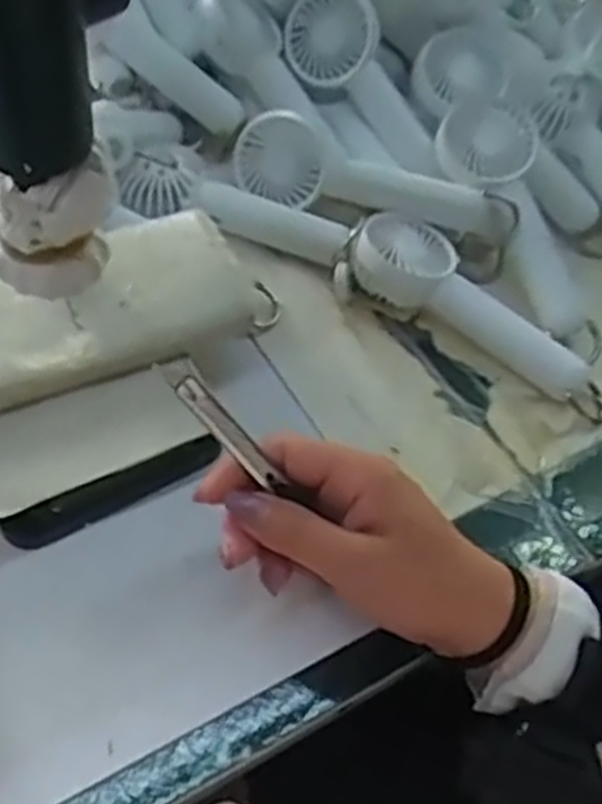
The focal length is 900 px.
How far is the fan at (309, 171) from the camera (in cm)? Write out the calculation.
Edge pixels: (238, 136), (507, 245)
Physical size ~ 17.3 cm
Size in the image = sqrt((507 - 238)**2 + (245 - 136)**2) = 290 px
Distance = focal length * physical size / size in the image = 900 * 17.3 / 290 = 53.7 cm
